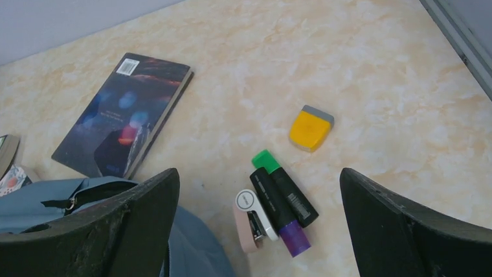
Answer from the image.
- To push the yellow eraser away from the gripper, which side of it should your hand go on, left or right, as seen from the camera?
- left
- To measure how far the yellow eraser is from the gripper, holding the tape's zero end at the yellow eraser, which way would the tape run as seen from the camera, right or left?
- left
